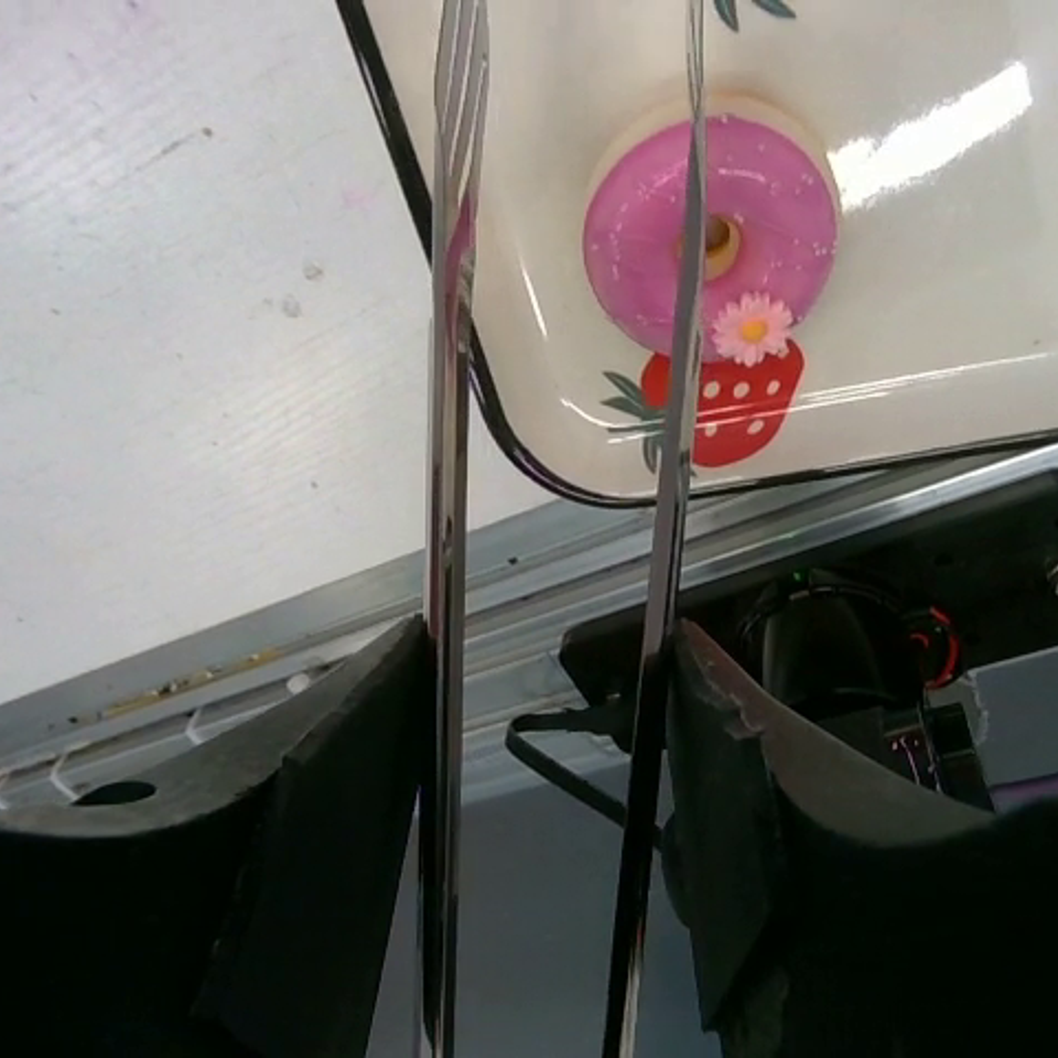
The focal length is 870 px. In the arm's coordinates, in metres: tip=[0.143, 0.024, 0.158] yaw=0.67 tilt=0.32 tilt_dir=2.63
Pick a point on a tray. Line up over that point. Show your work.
Tray: at (1056, 254)
Spot straight below the gripper: (625, 336)
Error right in the image ≈ 0.122 m
Error up in the image ≈ 0.031 m
Image right, in the arm's axes = (cos(yaw), sin(yaw)) = (cos(0.67), sin(0.67)) = (0.784, 0.621)
Image up, in the arm's axes = (-sin(yaw), cos(yaw)) = (-0.621, 0.784)
Move = error right × image right + error up × image up = 0.122 × (0.784, 0.621) + 0.031 × (-0.621, 0.784) = (0.076, 0.100) m
New position = tip + move = (0.143, 0.024) + (0.076, 0.100) = (0.219, 0.124) m
Distance to move = √(0.076² + 0.100²) = 0.126 m
Lined up to begin with (within 0.02 m)? 0.126 ≥ 0.02, so no
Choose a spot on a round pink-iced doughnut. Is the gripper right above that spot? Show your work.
Round pink-iced doughnut: at (768, 188)
Spot straight below the gripper: (625, 336)
Error right in the image ≈ 0.037 m
Error up in the image ≈ 0.053 m
Image right, in the arm's axes = (cos(yaw), sin(yaw)) = (cos(0.67), sin(0.67)) = (0.784, 0.621)
Image up, in the arm's axes = (-sin(yaw), cos(yaw)) = (-0.621, 0.784)
Move = error right × image right + error up × image up = 0.037 × (0.784, 0.621) + 0.053 × (-0.621, 0.784) = (-0.004, 0.065) m
New position = tip + move = (0.143, 0.024) + (-0.004, 0.065) = (0.139, 0.089) m
Distance to move = √((-0.004)² + 0.065²) = 0.065 m
Lined up (within 0.02 m)? 0.065 ≥ 0.02, so no
